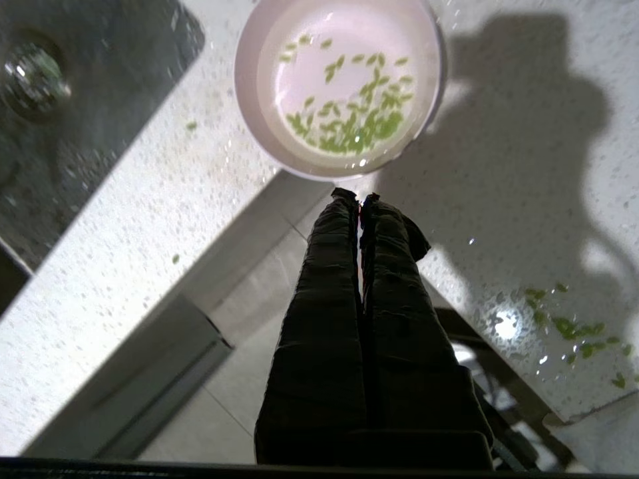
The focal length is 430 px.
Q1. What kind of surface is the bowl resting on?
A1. A light speckled countertop

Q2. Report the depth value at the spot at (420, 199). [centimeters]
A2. 29.6 centimeters.

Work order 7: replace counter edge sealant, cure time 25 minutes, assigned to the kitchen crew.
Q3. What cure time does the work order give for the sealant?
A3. 25 minutes

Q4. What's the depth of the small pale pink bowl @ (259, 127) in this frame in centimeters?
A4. 30.5 centimeters.

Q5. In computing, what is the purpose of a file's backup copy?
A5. It lets you recover the data if the original is lost or damaged.

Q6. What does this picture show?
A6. It shows a black gripper in front of a pink bowl of small green pieces on a counter near a sink.

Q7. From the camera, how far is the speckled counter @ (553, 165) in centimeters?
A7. 27.2 centimeters.

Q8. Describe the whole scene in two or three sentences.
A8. A black two-fingered gripper reaches toward a pale pink bowl holding small green pieces in liquid. The bowl sits on a light speckled counter beside a metal sink, and more green pieces lie scattered on the counter. A dark shadow falls across the counter on the right.

